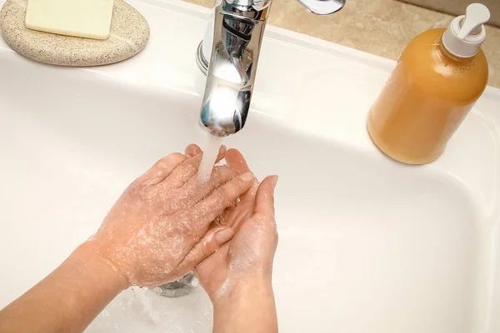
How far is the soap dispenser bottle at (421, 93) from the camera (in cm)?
50.0
